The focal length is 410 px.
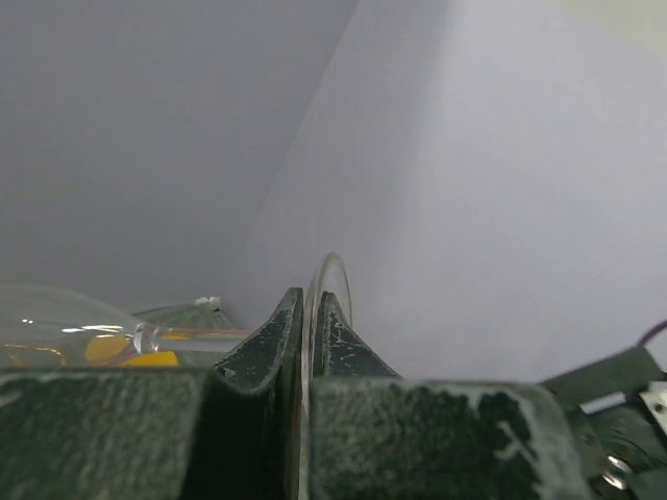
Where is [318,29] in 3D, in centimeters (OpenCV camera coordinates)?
(-2.6, -41.2, 74.8)

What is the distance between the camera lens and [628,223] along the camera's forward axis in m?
0.62

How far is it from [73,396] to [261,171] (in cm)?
87.6

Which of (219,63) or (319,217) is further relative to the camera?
(319,217)

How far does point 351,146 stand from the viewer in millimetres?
826

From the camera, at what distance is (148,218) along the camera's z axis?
74.5 cm

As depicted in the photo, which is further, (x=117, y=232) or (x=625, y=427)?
(x=117, y=232)

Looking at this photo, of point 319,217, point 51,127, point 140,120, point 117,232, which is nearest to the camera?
point 51,127

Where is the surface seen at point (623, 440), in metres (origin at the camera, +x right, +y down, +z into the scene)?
(0.183, 0.118, 0.253)

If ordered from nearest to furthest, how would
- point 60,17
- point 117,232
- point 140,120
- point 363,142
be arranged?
point 60,17 < point 140,120 < point 117,232 < point 363,142

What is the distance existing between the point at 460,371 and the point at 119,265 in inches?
26.58

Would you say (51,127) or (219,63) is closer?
(51,127)

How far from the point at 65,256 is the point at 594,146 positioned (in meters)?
0.87

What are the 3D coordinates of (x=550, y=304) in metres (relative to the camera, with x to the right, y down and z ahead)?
(0.370, 0.088, 0.686)

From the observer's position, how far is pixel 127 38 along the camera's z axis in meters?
0.53

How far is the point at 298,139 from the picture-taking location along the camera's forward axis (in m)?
0.89

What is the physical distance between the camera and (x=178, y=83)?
24.45 inches

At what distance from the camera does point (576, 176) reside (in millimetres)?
649

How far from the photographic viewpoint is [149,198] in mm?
718

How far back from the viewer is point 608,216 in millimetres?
636

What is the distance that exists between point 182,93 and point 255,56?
0.14 meters

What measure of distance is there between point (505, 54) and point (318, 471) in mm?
785

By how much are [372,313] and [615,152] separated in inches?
19.85
